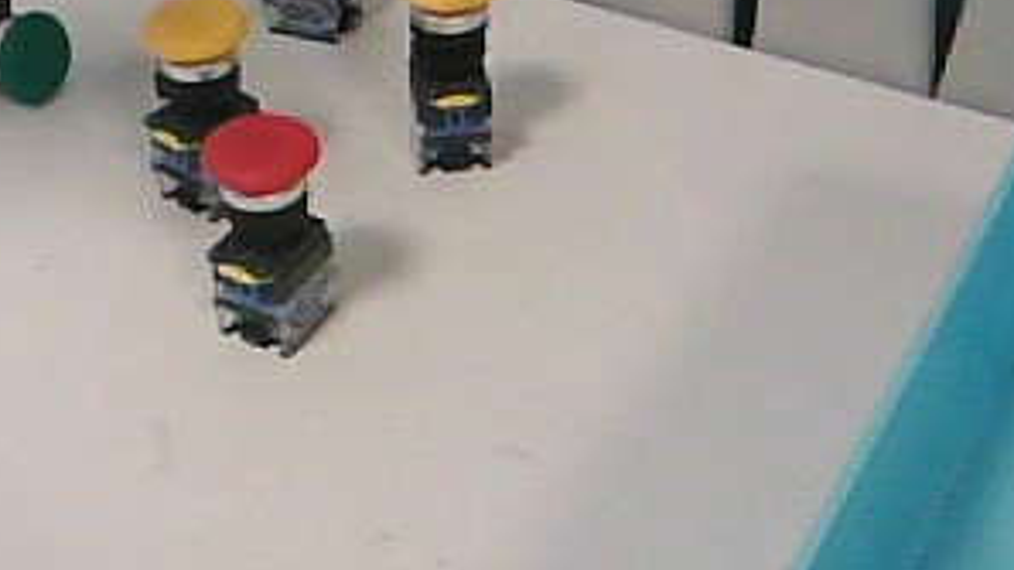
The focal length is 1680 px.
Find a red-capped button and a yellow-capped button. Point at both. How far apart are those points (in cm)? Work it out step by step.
Red-capped button: at (257, 155), depth ≈ 54.3 cm
Yellow-capped button: at (189, 29), depth ≈ 59.9 cm
Difference across the image ≈ 6.0 cm
Depth difference = 59.9 - 54.3 = 5.6 cm
Total distance = √(difference across the image² + depth difference²) = √(6.0² + 5.6²) = 8.2 cm
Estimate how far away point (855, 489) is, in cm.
38.9
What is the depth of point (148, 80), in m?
0.710
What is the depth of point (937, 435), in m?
0.469
